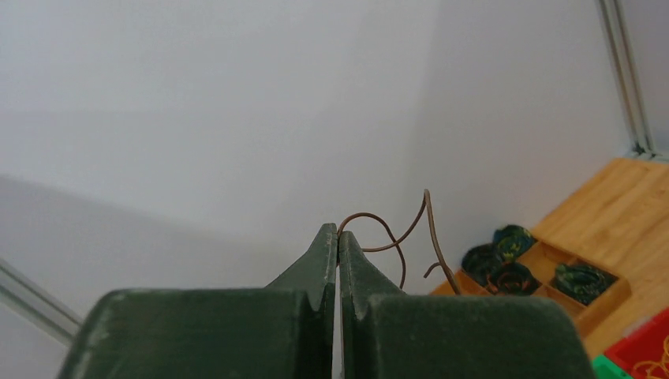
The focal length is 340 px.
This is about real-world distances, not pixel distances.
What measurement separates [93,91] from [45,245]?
25.6 centimetres

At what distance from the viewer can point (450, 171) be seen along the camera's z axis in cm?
72.7

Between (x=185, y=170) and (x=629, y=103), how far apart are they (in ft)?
3.297

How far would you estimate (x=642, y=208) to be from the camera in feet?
2.345

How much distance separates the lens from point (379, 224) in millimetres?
709

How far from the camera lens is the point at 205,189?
0.587 meters

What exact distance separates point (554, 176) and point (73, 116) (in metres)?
0.972

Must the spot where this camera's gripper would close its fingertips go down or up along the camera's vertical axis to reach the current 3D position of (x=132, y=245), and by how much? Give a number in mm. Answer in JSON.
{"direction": "down", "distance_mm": 70}

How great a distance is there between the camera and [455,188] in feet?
2.436

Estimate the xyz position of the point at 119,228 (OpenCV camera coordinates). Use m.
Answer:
(-0.368, 0.059, 0.561)

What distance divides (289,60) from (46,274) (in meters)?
0.528

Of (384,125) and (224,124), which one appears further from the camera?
(384,125)

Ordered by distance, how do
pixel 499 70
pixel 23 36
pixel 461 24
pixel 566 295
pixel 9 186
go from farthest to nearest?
1. pixel 499 70
2. pixel 461 24
3. pixel 566 295
4. pixel 9 186
5. pixel 23 36

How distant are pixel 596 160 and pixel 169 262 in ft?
3.286

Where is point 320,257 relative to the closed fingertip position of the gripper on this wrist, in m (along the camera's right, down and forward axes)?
(-0.006, 0.002, -0.042)

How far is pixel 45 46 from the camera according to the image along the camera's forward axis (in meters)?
0.472

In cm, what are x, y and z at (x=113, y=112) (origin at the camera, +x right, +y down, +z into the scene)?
(-34.8, -12.3, 51.6)

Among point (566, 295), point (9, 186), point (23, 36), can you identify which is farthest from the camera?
point (566, 295)

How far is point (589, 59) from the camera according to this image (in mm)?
761

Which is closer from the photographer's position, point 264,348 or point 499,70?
point 264,348

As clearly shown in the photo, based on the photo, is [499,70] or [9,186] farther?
[499,70]

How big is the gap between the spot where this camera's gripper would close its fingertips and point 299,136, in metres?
0.484

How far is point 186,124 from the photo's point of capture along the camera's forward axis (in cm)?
55.2

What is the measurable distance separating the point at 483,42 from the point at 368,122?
0.288 meters

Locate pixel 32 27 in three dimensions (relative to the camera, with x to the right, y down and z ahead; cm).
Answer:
(-42.2, -22.7, 46.3)

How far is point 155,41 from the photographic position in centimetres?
51.0

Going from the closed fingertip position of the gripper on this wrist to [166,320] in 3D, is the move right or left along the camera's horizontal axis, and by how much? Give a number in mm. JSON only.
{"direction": "left", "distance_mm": 16}
